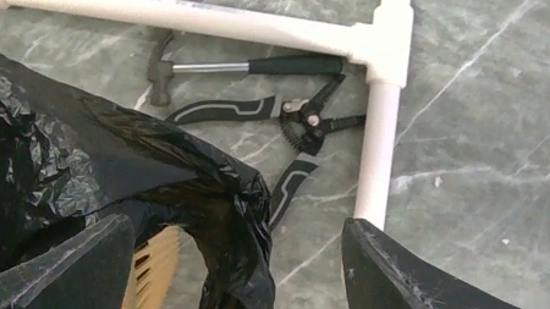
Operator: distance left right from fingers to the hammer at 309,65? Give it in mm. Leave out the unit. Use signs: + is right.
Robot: 51
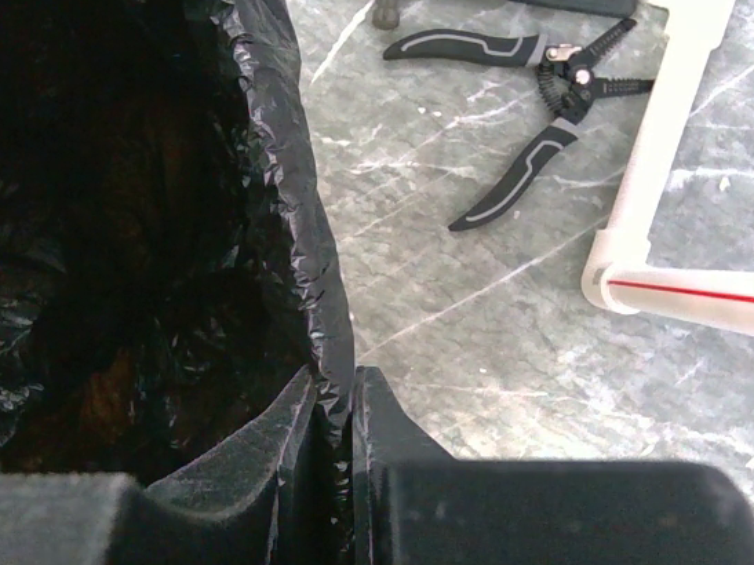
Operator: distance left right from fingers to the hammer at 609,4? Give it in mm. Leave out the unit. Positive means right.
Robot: 160
